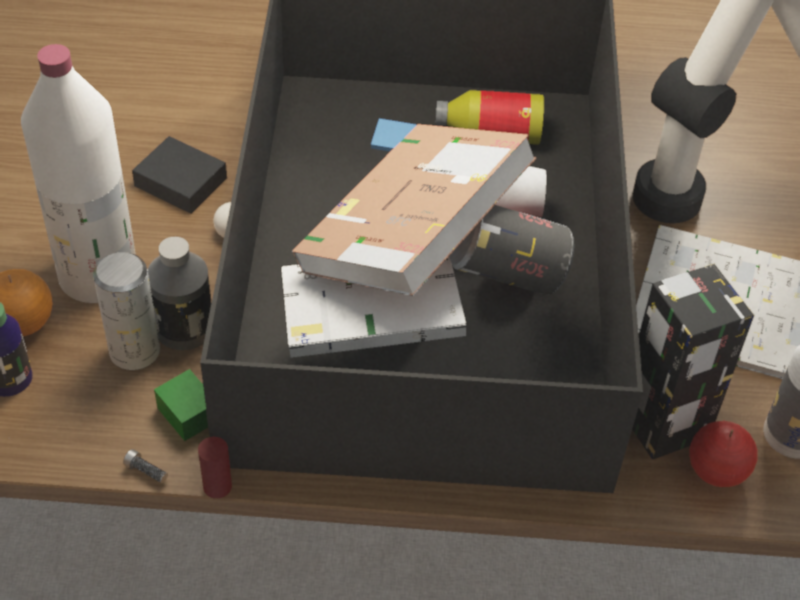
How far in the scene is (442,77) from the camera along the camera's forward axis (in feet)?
5.65

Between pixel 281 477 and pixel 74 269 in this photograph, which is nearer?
pixel 281 477

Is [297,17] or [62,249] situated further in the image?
[297,17]

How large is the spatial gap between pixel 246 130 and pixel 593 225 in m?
0.43

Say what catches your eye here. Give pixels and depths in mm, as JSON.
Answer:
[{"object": "book", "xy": [367, 313], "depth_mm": 1333}]

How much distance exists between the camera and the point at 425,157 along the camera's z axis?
1.40 metres

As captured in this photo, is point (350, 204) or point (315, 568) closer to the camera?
point (350, 204)

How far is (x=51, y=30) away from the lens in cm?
178.3

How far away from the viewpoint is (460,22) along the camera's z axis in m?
1.66

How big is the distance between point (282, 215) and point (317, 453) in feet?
1.18

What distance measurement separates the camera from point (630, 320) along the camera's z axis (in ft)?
4.22

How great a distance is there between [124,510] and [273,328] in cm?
77.8

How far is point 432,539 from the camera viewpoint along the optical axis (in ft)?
6.91

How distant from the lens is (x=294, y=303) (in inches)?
53.12

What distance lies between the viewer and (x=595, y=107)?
1654 millimetres

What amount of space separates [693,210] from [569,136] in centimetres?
19.2

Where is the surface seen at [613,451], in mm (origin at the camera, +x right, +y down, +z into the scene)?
(204, 145, 1293)

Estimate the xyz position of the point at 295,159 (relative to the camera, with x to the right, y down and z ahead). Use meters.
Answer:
(-0.126, -0.170, 1.637)
